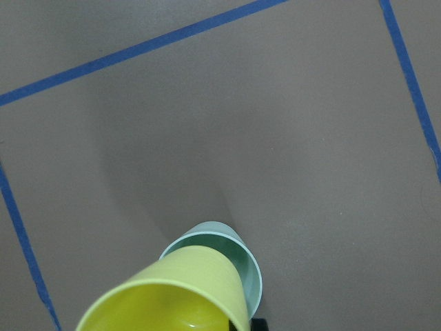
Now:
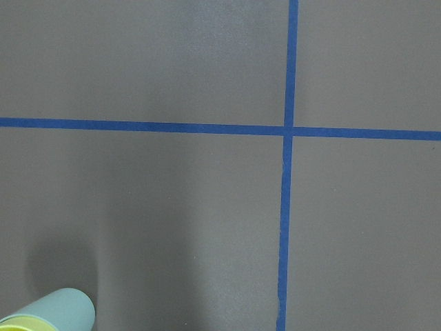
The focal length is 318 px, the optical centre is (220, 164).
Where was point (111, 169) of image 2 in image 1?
[199, 79]
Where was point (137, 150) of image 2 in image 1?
[218, 49]
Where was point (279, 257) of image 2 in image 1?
[414, 103]
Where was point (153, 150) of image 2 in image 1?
[235, 42]
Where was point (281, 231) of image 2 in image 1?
[405, 74]
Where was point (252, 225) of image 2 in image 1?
[372, 80]
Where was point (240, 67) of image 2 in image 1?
out of view
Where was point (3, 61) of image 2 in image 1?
[42, 11]
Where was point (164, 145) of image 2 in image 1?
[244, 31]
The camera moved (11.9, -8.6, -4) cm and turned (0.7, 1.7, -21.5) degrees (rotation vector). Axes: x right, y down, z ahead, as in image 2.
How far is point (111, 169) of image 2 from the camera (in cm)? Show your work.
In image 1: (199, 79)
Lens distortion: small
Corrected for the turn = (199, 79) rotated by (-0.7, -1.7, 21.5) degrees = (222, 79)
Shift in x = 222 - 111 = 111 px
Pixels from centre = 222 - 220 = 2 px
Depth = (focal length * move right - pixels from centre * move ahead) / shift = (318 * 11.9 - 2 * (-4)) / 111 = (3784.2 - (-8)) / 111 = 3792.2 / 111 = 34.2 cm
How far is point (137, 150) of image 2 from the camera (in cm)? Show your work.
In image 1: (218, 49)
Lens distortion: small
Corrected for the turn = (218, 49) rotated by (-0.7, -1.7, 21.5) degrees = (250, 59)
Shift in x = 250 - 137 = 113 px
Pixels from centre = 250 - 220 = 30 px
Depth = (focal length * move right - pixels from centre * move ahead) / shift = (318 * 11.9 - 30 * (-4)) / 113 = (3784.2 - (-120)) / 113 = 3904.2 / 113 = 34.6 cm
